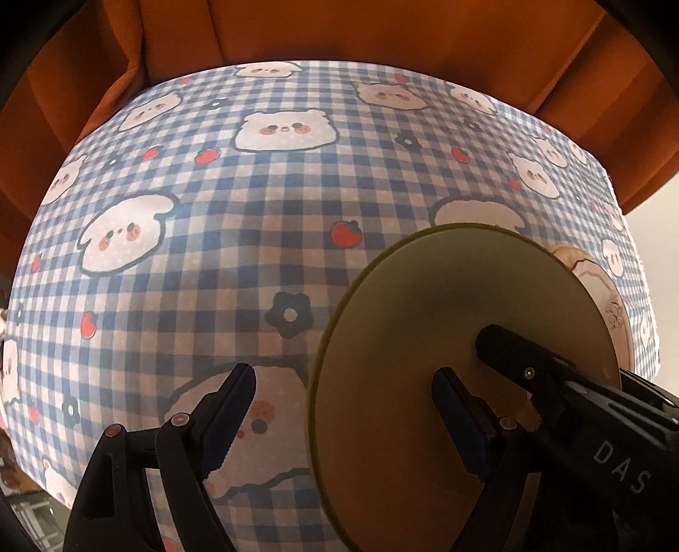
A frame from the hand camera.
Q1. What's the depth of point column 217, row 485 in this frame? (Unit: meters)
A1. 0.121m.

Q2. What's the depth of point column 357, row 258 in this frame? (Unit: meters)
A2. 0.182m.

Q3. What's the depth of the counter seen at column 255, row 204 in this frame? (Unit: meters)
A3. 0.185m.

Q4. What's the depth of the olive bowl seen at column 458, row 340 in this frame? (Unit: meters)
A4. 0.107m.

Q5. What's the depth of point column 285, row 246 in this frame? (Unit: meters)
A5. 0.177m.

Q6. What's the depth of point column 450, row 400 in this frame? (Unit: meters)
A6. 0.086m.

